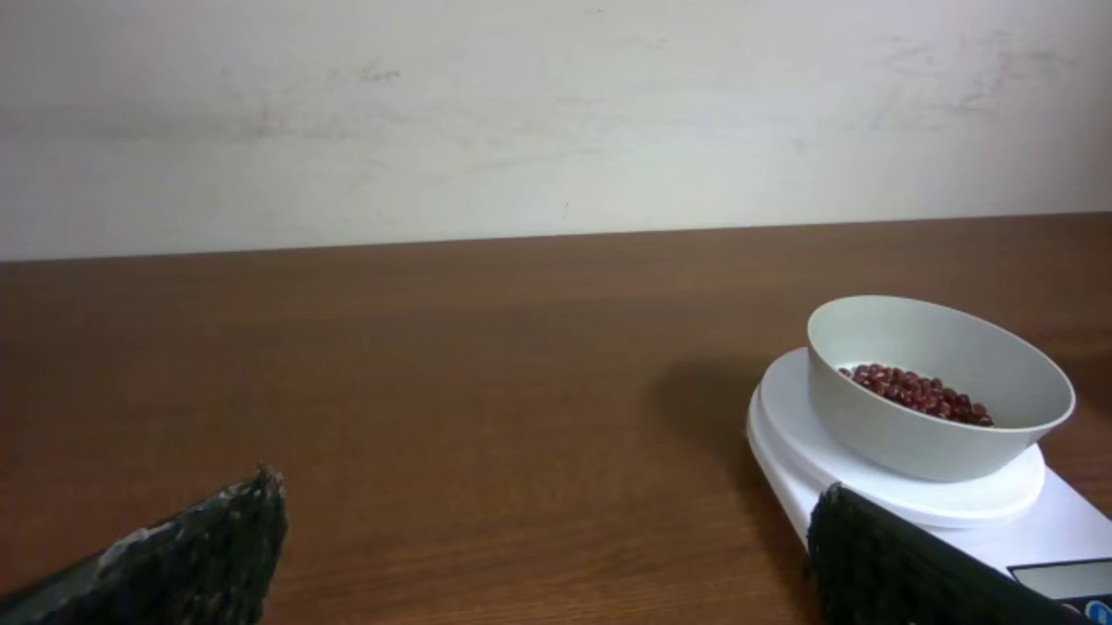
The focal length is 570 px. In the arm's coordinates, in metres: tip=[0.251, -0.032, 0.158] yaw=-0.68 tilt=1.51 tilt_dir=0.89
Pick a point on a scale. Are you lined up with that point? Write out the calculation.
Scale: pixel (1013, 518)
Going straight down, the gripper lands: below the picture
Error right in the picture ≈ 0.226 m
Error up in the picture ≈ 0.122 m
Picture right, in the arm's axes = (cos(yaw), sin(yaw)) = (cos(-0.68), sin(-0.68)) = (0.778, -0.629)
Picture up, in the arm's axes = (-sin(yaw), cos(yaw)) = (0.629, 0.778)
Move = error right * picture right + error up * picture up = 0.226 * (0.778, -0.629) + 0.122 * (0.629, 0.778) = (0.253, -0.047) m
New position = tip + move = (0.251, -0.032) + (0.253, -0.047) = (0.504, -0.079) m
Length of the move = sqrt(0.253^2 + (-0.047)^2) = 0.257 m
Lined up (within 0.02 m)? 0.257 >= 0.02, so no
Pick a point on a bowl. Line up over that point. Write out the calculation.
Bowl: pixel (900, 332)
Going straight down, the gripper lands: below the picture
Error right in the picture ≈ 0.212 m
Error up in the picture ≈ 0.226 m
Picture right, in the arm's axes = (cos(yaw), sin(yaw)) = (cos(-0.68), sin(-0.68)) = (0.778, -0.629)
Picture up, in the arm's axes = (-sin(yaw), cos(yaw)) = (0.629, 0.778)
Move = error right * picture right + error up * picture up = 0.212 * (0.778, -0.629) + 0.226 * (0.629, 0.778) = (0.307, 0.042) m
New position = tip + move = (0.251, -0.032) + (0.307, 0.042) = (0.558, 0.010) m
Length of the move = sqrt(0.307^2 + 0.042^2) = 0.310 m
Already lined up (within 0.02 m)? 0.310 >= 0.02, so no
